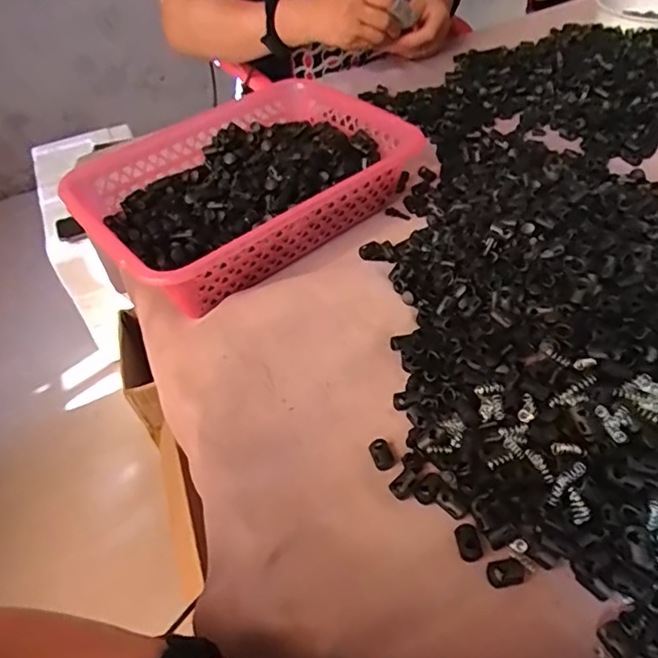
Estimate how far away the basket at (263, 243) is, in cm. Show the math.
Edges: (110, 259), (371, 104)
Actual size ≈ 29.8 cm
Size in pixels = √((371 − 110)² + (259 − 104)²) = 304 px
Focal length ≈ 540 px
Depth = focal length × actual size ÷ size in pixels = 540 × 29.8 ÷ 304 = 52.9 cm
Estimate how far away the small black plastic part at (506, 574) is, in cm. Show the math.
Edges: (486, 571), (526, 571)
Actual size ≈ 2.3 cm
Size in pixels = 526 − 486 = 40 px
Depth = focal length × actual size ÷ size in pixels = 540 × 2.3 ÷ 40 = 31.1 cm
